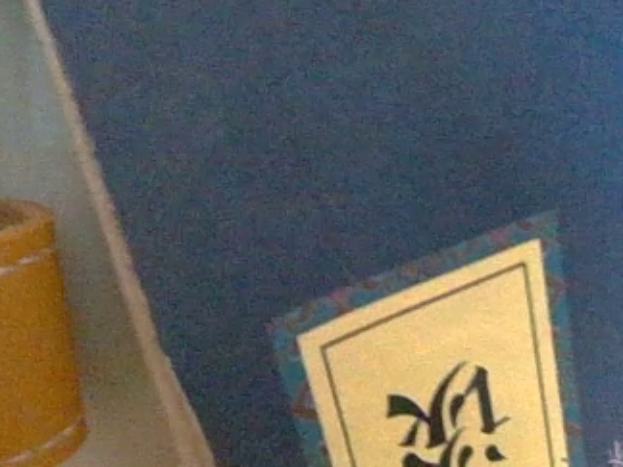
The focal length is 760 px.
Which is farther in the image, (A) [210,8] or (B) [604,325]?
(B) [604,325]

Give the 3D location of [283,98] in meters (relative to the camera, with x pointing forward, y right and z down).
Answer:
(0.064, -0.002, -0.011)

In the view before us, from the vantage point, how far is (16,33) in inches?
2.66

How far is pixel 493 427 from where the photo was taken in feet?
0.261

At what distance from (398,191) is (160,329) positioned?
0.081 ft

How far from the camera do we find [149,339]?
0.064m

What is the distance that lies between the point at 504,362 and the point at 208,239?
35 mm

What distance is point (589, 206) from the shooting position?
0.262 feet

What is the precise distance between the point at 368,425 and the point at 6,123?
4.3cm

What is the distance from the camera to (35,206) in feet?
0.226

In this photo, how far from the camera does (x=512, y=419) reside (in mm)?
80

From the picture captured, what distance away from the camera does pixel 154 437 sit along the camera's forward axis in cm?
8.0

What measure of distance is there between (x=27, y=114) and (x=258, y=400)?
0.106 feet

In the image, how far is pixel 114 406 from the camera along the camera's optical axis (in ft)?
0.254

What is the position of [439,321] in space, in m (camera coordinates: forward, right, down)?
(0.074, 0.013, 0.009)

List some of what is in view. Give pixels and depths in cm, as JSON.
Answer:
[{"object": "navy-blue book", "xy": [525, 106], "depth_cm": 7.4}]
